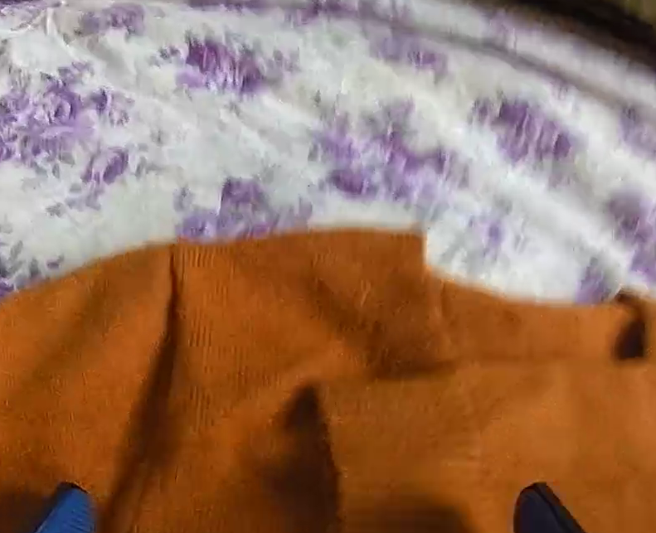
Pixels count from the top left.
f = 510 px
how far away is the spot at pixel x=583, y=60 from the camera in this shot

10.9 in

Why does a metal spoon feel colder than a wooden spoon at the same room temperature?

Metal conducts heat away from the hand more quickly than wood does.

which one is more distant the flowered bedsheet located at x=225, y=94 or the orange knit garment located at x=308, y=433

The flowered bedsheet

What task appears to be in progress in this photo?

The gripper appears to be handling or folding a piece of fabric.

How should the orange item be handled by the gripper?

It should be grasped gently by an edge so that the material is not stretched or snagged.

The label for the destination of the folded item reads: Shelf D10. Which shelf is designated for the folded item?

Shelf D10

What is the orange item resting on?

A floral-patterned cloth

